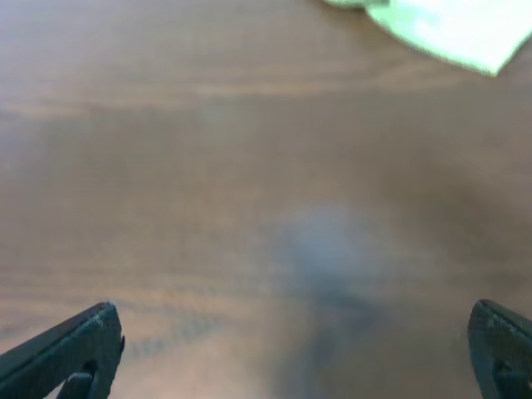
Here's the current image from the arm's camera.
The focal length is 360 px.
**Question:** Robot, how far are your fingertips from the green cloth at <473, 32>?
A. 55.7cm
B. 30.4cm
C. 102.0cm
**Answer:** B

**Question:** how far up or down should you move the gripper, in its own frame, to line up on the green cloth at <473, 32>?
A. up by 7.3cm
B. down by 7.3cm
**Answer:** A

